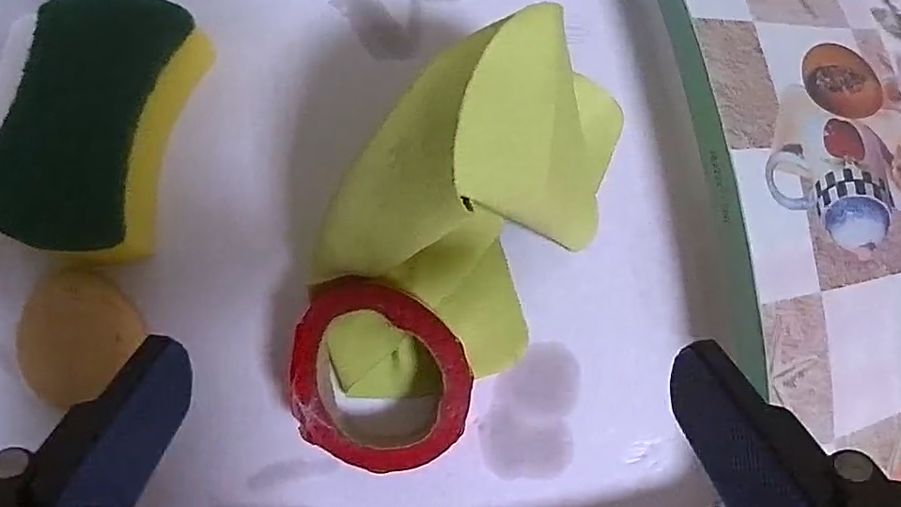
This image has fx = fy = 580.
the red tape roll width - 5.3cm
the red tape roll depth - 16.3cm
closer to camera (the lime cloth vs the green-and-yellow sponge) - the lime cloth
